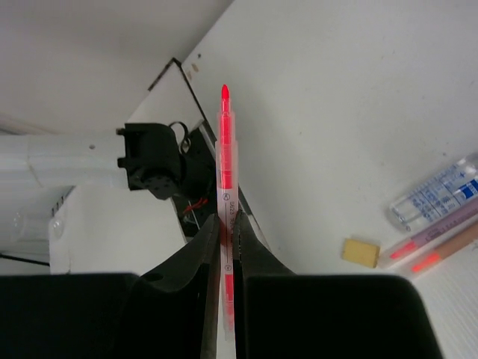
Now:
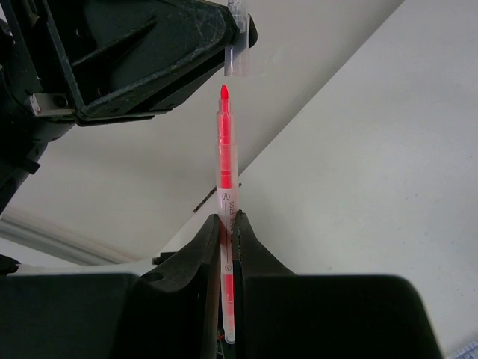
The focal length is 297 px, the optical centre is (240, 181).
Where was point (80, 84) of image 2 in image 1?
moved
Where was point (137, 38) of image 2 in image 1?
moved
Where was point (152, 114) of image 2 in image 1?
moved
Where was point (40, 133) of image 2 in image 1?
moved
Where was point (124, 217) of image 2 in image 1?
[68, 99]
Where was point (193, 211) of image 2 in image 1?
[148, 90]
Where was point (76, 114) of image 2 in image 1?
moved
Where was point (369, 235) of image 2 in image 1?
[341, 98]
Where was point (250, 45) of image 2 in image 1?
moved
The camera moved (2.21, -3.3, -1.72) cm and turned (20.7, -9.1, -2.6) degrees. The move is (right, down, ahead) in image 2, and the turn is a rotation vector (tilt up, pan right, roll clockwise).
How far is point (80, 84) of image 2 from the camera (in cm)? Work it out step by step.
In image 1: it moved, so can't triangulate
Estimated depth: about 13.7 cm
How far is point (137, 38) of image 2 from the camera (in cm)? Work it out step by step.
In image 1: it moved, so can't triangulate
Estimated depth: about 12.8 cm
